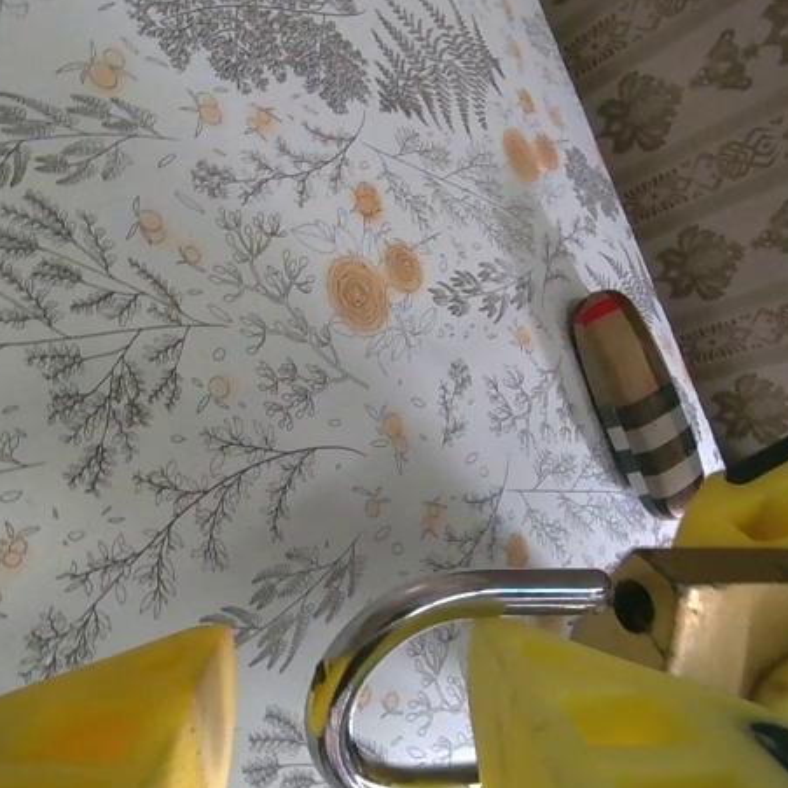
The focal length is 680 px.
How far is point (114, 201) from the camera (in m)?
0.25
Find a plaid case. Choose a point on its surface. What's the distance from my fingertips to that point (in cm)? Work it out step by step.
Where the fingertips would meet: at (354, 655), depth ≈ 9.4 cm
Plaid case: at (636, 400), depth ≈ 43.6 cm
Forward = object depth - fingertip depth = 43.6 - 9.4 = 34.2 cm
Right of the fingertips ≈ 18.8 cm
Down from the fingertips ≈ -3.8 cm
Distance = sqrt(forward^2 + right^2 + down^2) = sqrt(34.2^2 + 18.8^2 + (-3.8)^2) = 39.2 cm
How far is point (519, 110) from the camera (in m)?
0.48
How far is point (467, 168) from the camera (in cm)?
42.0
